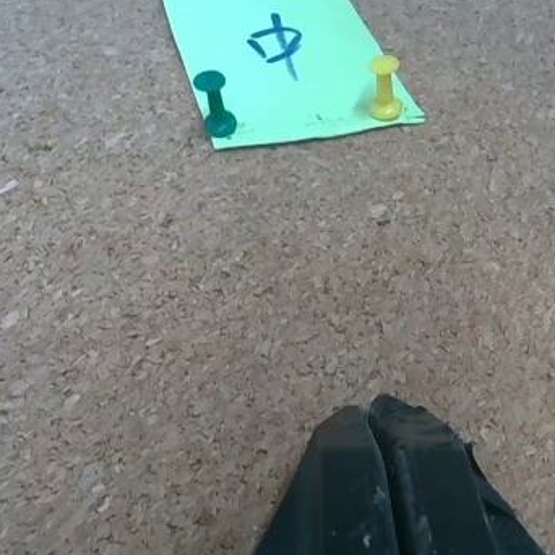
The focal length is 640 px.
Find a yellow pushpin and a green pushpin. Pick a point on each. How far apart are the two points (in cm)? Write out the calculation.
Yellow pushpin: pixel (383, 88), depth: about 14.7 cm
Green pushpin: pixel (218, 106), depth: about 13.7 cm
Gap across the image: about 3.8 cm
Depth gap = 14.7 - 13.7 = 1.0 cm
Distance = sqrt(gap across the image^2 + depth gap^2) = sqrt(3.8^2 + 1.0^2) = 3.9 cm
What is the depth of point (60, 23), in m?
0.165
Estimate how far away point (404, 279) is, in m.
0.123
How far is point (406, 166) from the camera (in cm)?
14.2
